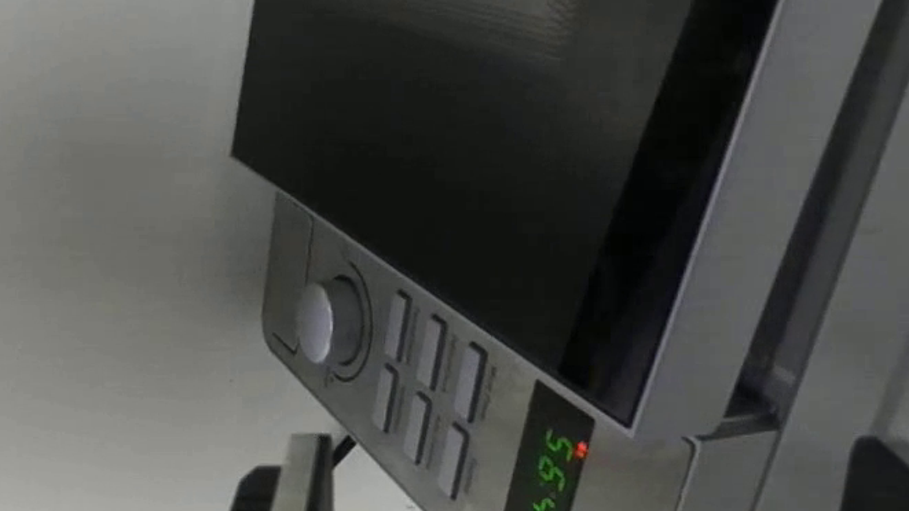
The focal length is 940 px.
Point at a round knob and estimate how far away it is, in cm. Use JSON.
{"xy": [330, 308], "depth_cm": 33.4}
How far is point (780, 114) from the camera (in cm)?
17.8
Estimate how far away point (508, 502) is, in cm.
26.7
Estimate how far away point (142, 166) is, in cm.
37.5
